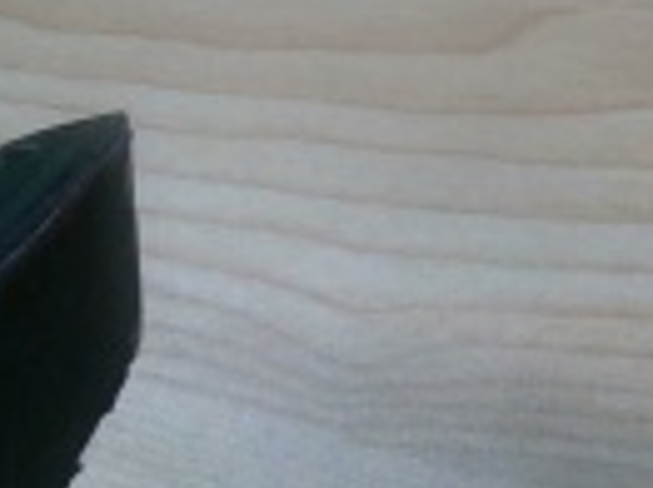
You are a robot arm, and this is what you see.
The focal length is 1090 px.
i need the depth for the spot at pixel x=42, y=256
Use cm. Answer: 8.3
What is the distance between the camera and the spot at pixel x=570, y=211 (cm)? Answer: 15.5
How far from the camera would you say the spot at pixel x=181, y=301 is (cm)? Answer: 16.2
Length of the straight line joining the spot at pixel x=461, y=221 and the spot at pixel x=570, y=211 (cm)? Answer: 1.6
